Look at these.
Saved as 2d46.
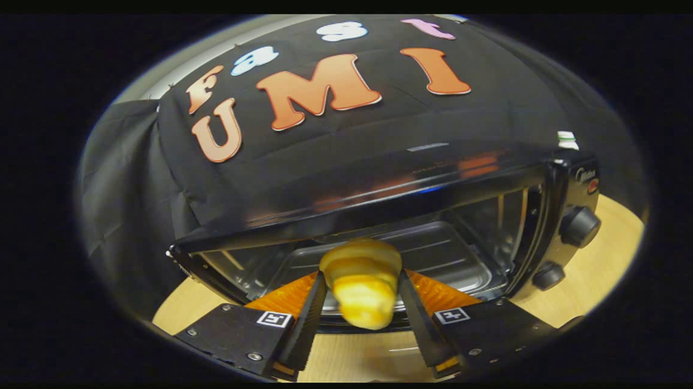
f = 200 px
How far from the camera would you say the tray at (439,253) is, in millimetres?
185 mm
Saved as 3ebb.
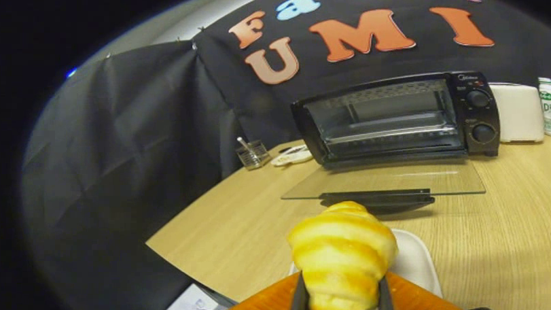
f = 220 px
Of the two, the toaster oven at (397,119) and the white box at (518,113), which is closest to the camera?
The white box
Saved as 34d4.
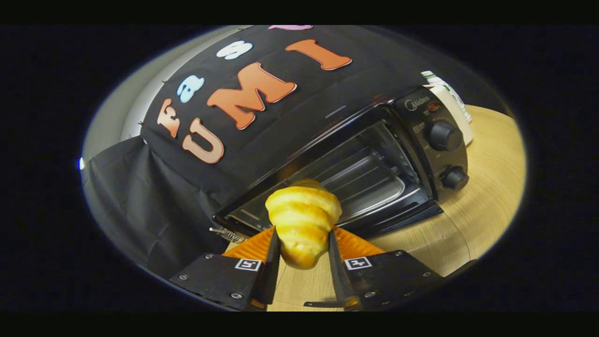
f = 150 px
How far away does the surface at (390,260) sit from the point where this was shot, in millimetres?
62 mm
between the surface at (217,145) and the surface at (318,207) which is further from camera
The surface at (217,145)
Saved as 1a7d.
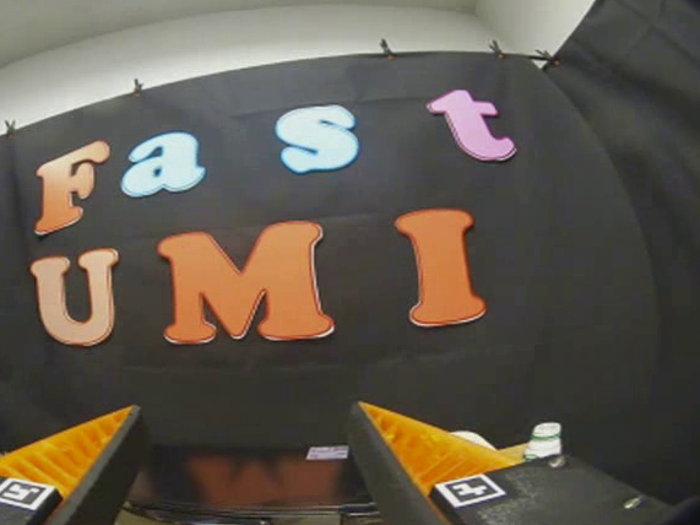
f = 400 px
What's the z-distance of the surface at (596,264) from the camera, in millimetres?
902 mm
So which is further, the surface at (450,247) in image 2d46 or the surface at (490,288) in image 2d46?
The surface at (450,247) in image 2d46
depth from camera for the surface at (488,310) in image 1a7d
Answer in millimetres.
877 mm
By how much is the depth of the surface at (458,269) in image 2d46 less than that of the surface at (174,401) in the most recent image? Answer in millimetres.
672 mm
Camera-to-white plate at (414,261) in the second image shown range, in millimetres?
154 mm
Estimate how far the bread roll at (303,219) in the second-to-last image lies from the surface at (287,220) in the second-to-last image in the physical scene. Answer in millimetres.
14 mm
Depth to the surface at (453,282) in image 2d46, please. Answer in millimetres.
140 mm
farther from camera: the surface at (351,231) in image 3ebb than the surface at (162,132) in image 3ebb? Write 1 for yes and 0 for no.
0
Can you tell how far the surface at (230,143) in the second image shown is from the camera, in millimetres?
1378 mm
